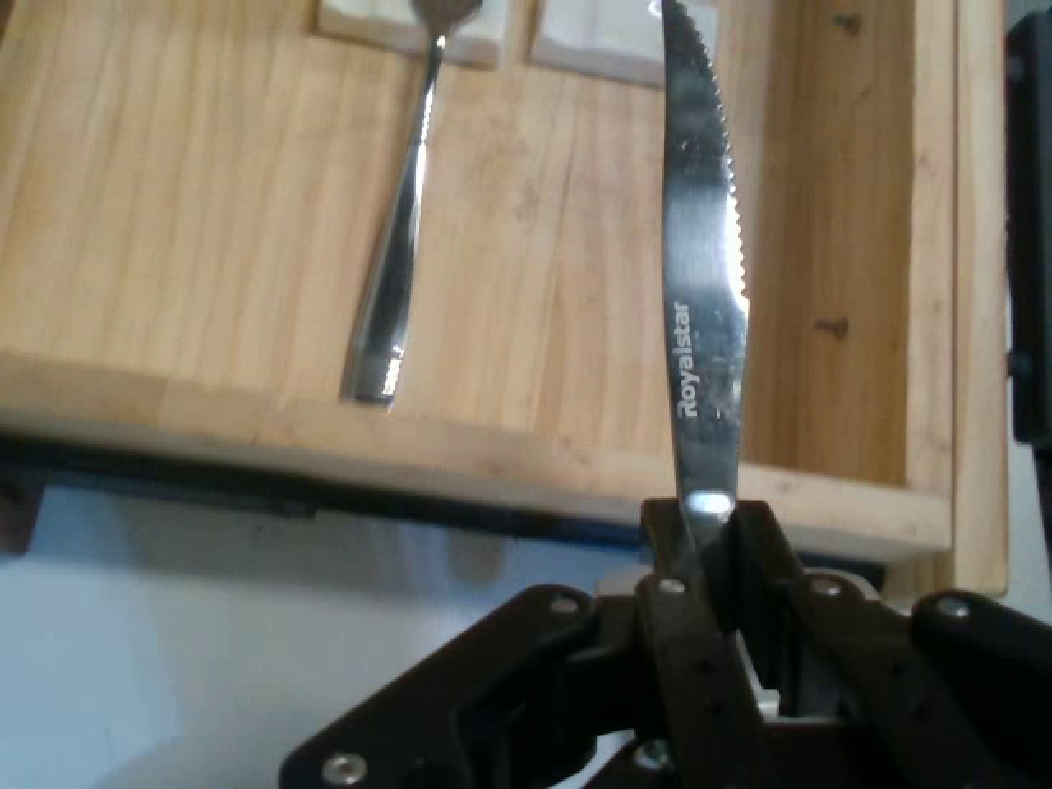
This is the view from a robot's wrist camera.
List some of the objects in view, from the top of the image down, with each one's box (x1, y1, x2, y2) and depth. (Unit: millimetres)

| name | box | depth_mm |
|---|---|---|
| white block | [531, 0, 718, 85] | 407 |
| wooden drawer | [0, 0, 1006, 590] | 382 |
| silver metal spoon | [340, 0, 482, 406] | 371 |

